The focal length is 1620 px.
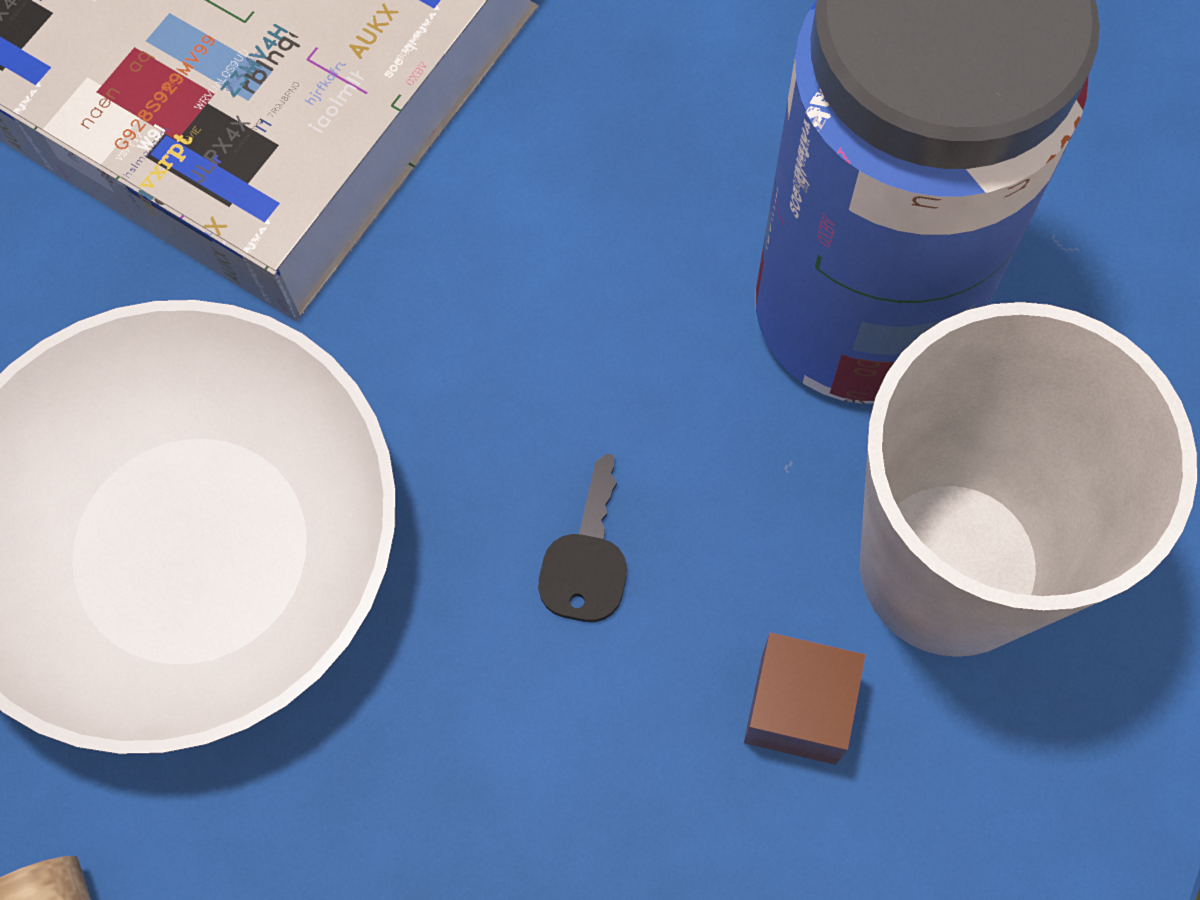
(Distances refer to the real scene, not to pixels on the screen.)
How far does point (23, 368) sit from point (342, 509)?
0.299 feet

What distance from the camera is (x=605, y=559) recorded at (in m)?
0.438

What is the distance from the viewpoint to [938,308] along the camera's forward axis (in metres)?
0.391

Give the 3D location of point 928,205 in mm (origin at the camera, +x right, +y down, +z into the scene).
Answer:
(69, -52, 341)

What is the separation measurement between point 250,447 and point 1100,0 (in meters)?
0.291

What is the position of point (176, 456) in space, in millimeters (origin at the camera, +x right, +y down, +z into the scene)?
(-118, 2, 449)

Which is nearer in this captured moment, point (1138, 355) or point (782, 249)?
point (1138, 355)

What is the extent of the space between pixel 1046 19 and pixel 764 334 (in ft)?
0.475

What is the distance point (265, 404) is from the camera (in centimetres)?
44.4

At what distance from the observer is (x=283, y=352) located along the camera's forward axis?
0.432 metres

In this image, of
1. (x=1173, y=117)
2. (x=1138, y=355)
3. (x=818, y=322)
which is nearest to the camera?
(x=1138, y=355)

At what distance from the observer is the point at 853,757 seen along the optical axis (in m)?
0.422

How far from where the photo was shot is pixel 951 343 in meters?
0.366

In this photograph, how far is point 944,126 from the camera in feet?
1.048

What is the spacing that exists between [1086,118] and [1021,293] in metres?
0.062

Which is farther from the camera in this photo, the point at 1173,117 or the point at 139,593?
the point at 1173,117

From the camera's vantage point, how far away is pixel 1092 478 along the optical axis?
394mm

